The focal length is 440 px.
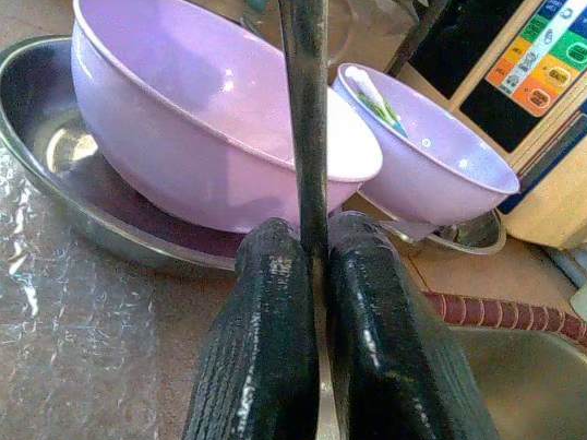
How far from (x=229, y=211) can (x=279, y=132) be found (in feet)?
0.29

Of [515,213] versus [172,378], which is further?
[515,213]

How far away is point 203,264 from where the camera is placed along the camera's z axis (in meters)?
0.14

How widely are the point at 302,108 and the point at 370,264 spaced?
0.03 m

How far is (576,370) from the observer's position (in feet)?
1.07

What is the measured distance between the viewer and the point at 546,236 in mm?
353

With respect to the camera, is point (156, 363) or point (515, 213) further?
point (515, 213)

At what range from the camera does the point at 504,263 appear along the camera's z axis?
346 mm

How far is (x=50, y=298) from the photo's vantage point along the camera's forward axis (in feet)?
0.46

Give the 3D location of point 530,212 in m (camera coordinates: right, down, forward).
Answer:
(0.178, -0.006, 0.334)

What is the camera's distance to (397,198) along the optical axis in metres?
0.26

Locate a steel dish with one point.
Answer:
[48,163]

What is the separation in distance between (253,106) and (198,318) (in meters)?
0.12

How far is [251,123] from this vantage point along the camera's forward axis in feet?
0.75

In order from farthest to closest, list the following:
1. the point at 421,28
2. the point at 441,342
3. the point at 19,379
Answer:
the point at 421,28 > the point at 19,379 > the point at 441,342

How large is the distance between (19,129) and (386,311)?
154 millimetres

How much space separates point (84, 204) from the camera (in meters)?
0.13

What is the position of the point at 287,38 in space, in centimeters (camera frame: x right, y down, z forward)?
(-0.1, -2.8, 6.8)
